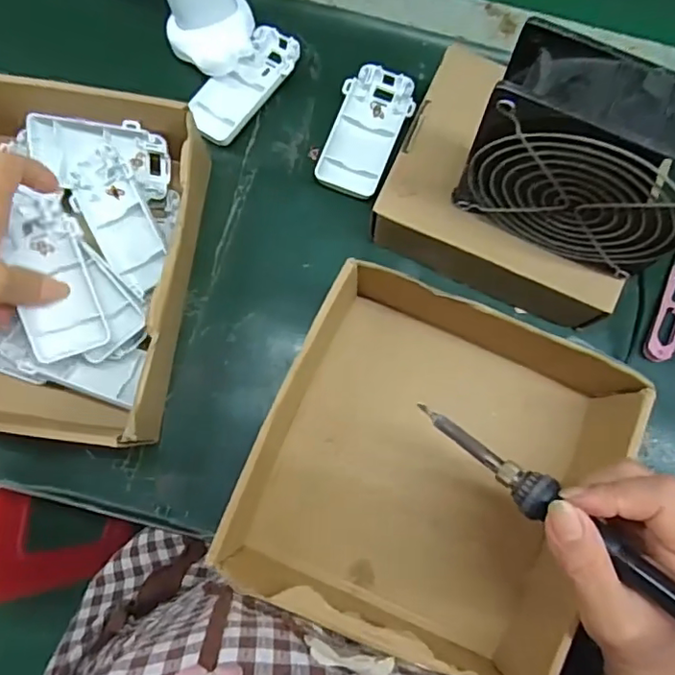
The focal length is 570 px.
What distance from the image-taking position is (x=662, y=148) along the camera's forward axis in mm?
249

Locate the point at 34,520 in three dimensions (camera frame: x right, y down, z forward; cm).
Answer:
(-37.6, 22.8, 70.5)

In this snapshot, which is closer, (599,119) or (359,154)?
(599,119)

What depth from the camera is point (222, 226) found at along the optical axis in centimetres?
42.1

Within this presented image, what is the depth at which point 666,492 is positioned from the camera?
244 mm

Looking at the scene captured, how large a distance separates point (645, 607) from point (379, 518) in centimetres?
16.7

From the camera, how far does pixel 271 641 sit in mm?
257

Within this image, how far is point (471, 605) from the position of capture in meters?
0.374

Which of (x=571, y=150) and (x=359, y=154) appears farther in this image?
(x=359, y=154)

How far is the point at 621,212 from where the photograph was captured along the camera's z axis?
0.293 m

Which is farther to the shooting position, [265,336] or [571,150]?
[265,336]

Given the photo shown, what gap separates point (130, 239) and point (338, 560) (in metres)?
0.259

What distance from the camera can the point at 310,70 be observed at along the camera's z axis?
443 millimetres

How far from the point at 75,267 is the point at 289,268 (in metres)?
0.139

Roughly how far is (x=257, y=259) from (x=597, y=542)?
0.280 meters

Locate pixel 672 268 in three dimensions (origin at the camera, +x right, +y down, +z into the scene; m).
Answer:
(0.240, -0.049, 0.412)

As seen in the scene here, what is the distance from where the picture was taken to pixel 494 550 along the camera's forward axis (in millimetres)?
373

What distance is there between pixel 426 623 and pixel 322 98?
37.8 cm

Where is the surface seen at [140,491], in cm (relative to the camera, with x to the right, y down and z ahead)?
(-13.4, 10.5, 38.8)

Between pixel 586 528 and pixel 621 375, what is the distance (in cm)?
11.9

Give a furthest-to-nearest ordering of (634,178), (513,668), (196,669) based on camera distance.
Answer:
(513,668) > (634,178) > (196,669)

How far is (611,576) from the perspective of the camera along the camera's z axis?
0.820ft

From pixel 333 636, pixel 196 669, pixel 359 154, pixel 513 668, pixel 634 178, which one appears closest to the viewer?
pixel 196 669
